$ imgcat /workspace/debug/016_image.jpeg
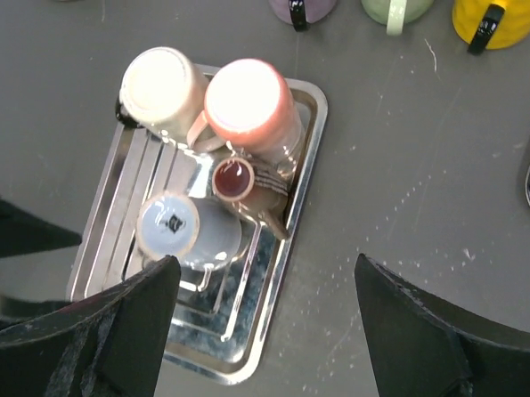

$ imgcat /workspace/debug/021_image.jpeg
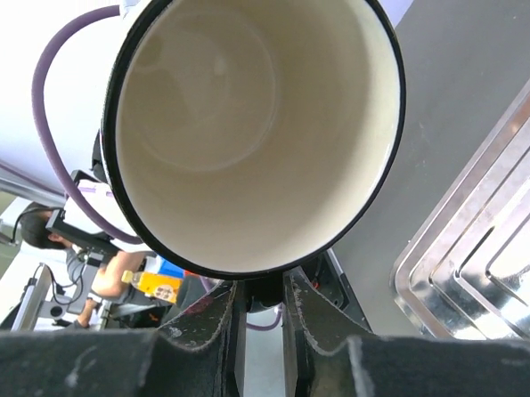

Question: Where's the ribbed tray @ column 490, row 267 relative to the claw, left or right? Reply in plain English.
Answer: Relative to my fingers, the ribbed tray @ column 490, row 267 is on my right.

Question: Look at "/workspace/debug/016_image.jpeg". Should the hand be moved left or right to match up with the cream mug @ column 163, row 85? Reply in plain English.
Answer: The side of the gripper that the cream mug @ column 163, row 85 is on is the left.

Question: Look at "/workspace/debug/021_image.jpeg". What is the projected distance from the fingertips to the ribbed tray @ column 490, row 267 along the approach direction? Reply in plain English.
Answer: Ignoring sideways offset, the ribbed tray @ column 490, row 267 is ahead of the fingertips along the tool axis by 9.2 centimetres.

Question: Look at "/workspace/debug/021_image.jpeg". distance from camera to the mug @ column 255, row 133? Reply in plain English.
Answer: The mug @ column 255, row 133 is at a depth of 15.0 centimetres.

